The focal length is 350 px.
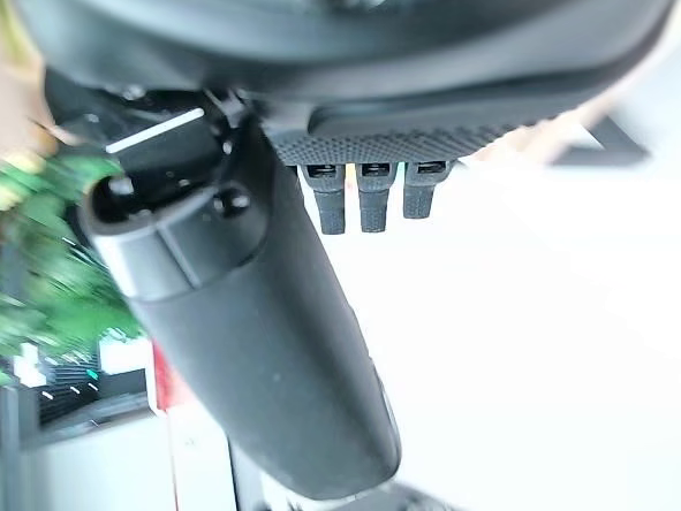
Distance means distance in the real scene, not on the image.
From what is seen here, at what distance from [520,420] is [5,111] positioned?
100.3 centimetres

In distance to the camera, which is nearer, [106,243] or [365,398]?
[106,243]

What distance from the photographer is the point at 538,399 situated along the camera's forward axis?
0.786 m

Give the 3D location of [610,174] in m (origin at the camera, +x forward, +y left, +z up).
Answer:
(0.635, -0.476, 0.143)

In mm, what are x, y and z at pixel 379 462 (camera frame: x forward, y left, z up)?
(93, -10, -57)

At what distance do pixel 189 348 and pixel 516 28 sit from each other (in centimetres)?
7.7

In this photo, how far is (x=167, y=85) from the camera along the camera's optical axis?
0.186 feet

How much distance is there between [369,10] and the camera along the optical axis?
5.1 cm

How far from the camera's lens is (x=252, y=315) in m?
0.064

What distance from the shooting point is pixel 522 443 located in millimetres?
829

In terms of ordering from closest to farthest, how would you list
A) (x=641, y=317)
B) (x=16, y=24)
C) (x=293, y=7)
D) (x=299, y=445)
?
1. (x=293, y=7)
2. (x=299, y=445)
3. (x=16, y=24)
4. (x=641, y=317)

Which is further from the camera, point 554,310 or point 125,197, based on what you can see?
point 554,310

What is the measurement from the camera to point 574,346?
710 mm

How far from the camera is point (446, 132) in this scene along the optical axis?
77mm

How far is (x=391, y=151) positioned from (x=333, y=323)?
4.9 cm

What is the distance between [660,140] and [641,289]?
9.60 inches

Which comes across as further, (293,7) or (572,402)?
(572,402)

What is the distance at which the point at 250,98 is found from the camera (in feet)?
0.199

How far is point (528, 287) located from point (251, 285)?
2.782 feet

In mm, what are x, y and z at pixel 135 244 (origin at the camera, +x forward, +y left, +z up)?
(55, 34, 2)

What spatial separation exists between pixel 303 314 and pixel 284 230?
17 mm

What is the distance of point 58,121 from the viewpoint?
0.177ft

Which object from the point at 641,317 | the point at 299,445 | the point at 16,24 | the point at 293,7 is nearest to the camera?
the point at 293,7
